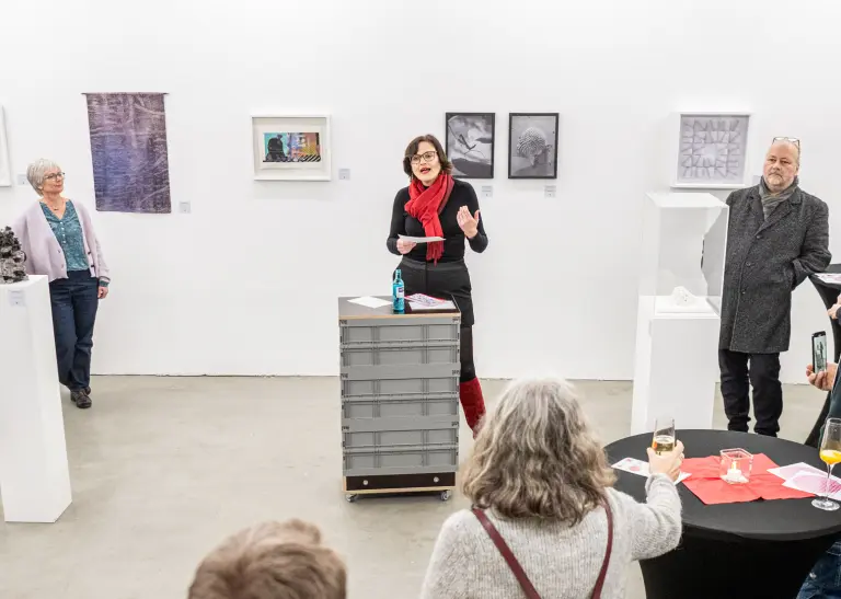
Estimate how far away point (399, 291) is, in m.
4.52
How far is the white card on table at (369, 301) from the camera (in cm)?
468.0
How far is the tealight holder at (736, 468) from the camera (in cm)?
320.1
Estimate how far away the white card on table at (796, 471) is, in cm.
321.5
